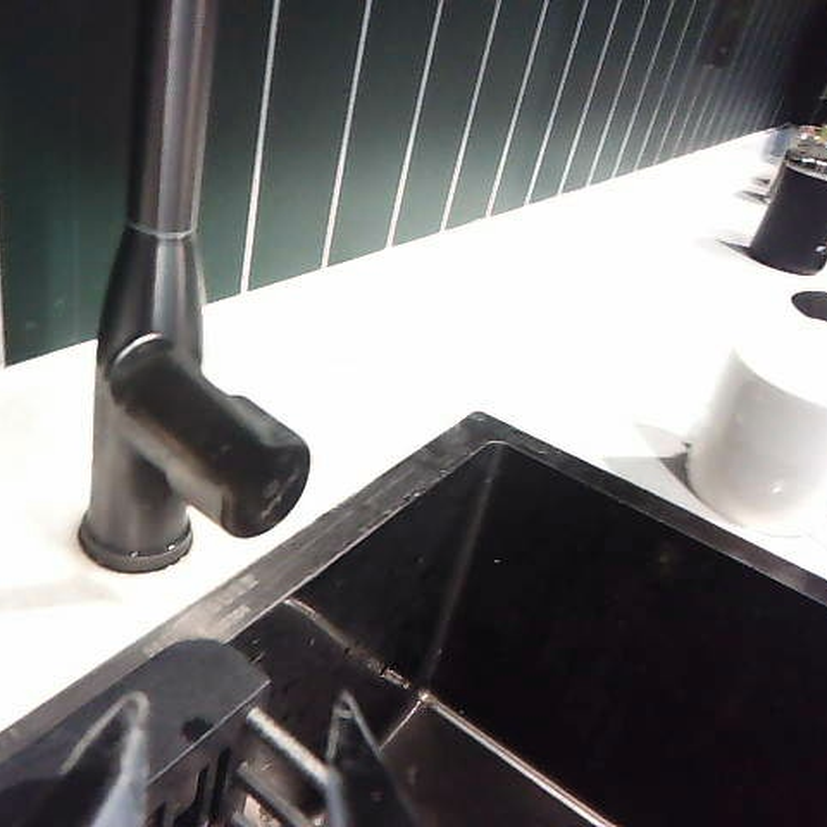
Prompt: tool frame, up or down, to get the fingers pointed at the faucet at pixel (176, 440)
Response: down

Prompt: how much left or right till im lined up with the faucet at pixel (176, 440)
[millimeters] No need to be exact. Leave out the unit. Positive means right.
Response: -40

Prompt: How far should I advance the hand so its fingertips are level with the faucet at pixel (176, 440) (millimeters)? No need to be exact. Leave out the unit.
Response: 162

